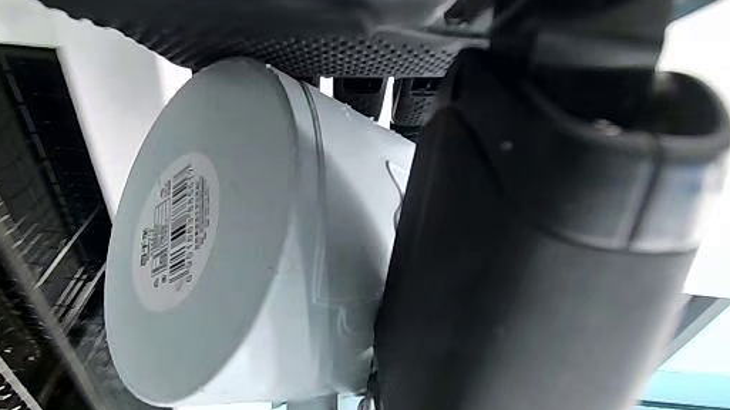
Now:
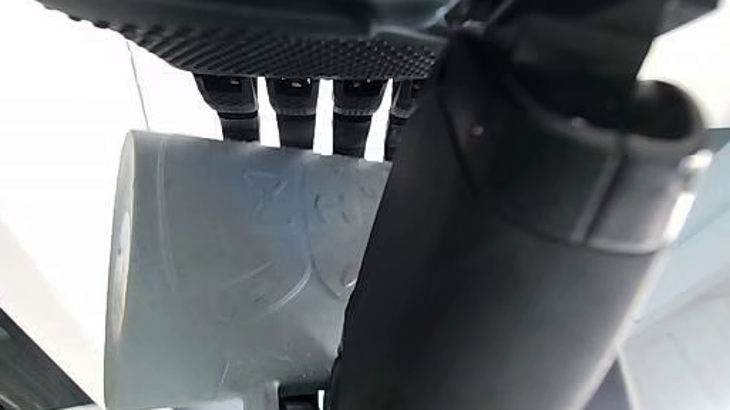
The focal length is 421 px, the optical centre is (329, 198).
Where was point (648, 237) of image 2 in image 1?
on the gripper
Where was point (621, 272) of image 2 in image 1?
on the gripper
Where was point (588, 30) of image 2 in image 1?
on the gripper
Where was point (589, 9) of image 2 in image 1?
on the gripper
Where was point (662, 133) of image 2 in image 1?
on the gripper
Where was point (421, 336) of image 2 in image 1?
on the gripper
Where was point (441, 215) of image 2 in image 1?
on the gripper
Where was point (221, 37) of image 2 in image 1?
on the gripper
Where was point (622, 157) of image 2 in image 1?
on the gripper
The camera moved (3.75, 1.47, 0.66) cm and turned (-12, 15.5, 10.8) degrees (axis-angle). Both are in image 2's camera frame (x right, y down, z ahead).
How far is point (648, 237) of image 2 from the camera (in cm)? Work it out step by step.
In image 1: it moves with the camera, so can't triangulate
Estimated depth ≈ 4.6 cm
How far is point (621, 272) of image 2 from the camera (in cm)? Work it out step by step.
In image 1: it moves with the camera, so can't triangulate
Estimated depth ≈ 4.7 cm
